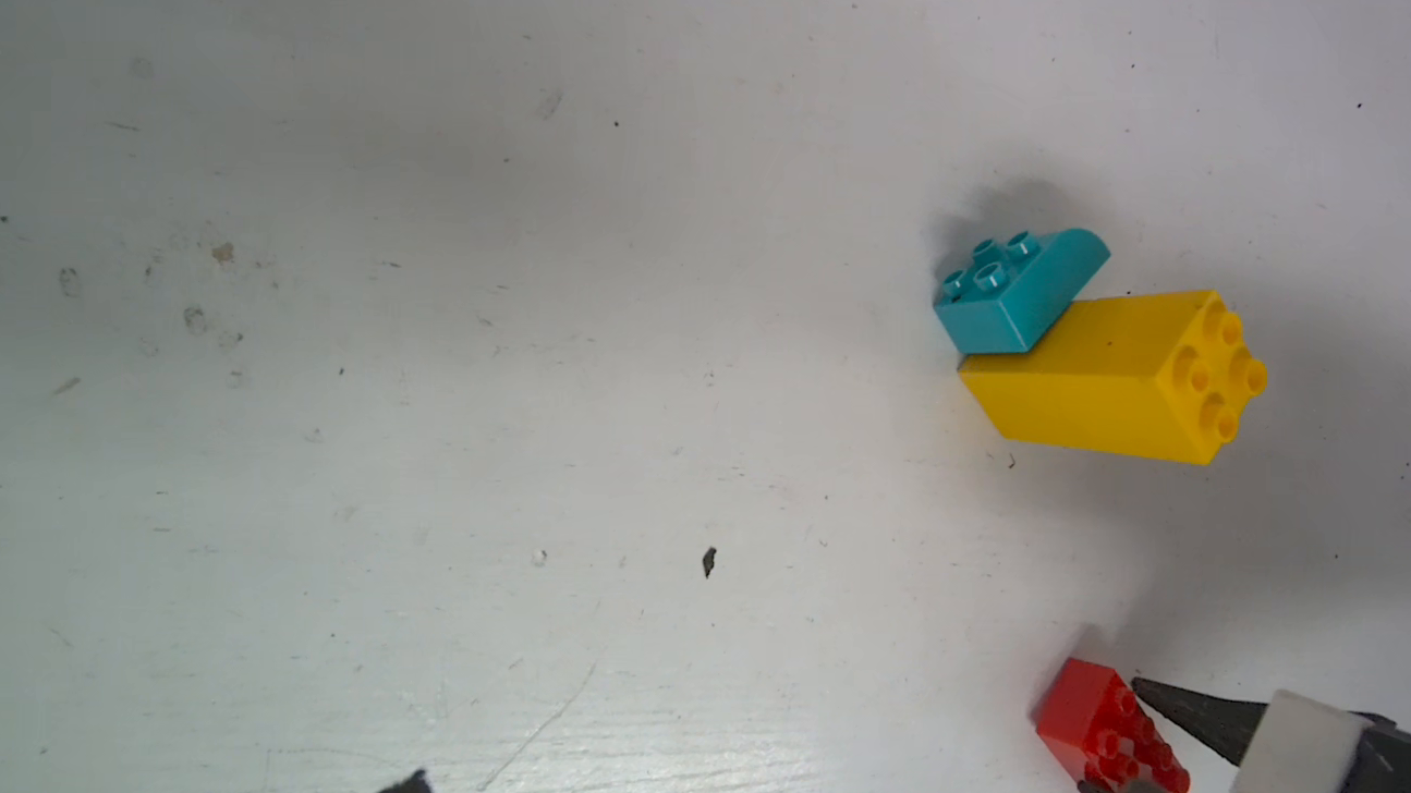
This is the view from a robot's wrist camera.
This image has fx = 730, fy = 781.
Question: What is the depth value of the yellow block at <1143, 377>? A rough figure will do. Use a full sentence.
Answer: The yellow block at <1143, 377> is at a depth of 7 inches.

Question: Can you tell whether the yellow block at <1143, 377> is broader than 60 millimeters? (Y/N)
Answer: N

